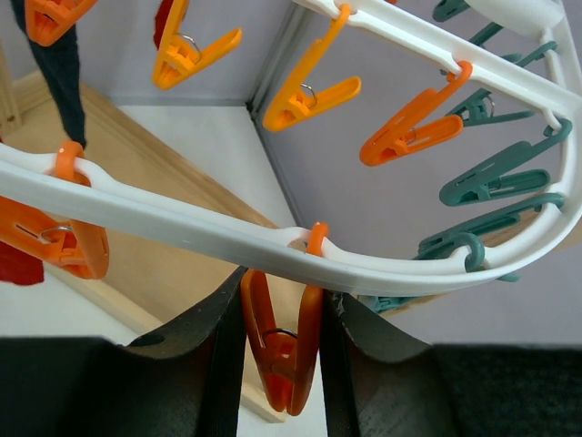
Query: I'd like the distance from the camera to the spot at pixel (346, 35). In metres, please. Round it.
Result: The spot at pixel (346, 35) sits 0.57 m from the camera.
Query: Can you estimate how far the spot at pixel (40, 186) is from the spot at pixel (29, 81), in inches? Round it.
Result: The spot at pixel (40, 186) lies at a distance from the spot at pixel (29, 81) of about 22 in.
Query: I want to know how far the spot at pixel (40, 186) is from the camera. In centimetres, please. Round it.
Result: From where the picture was taken, the spot at pixel (40, 186) is about 9 cm away.
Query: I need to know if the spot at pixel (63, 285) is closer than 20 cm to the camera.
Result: No.
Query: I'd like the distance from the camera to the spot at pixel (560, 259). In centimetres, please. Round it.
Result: The distance between the lens and the spot at pixel (560, 259) is 38 cm.
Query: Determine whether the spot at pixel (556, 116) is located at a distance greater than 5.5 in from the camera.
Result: Yes.
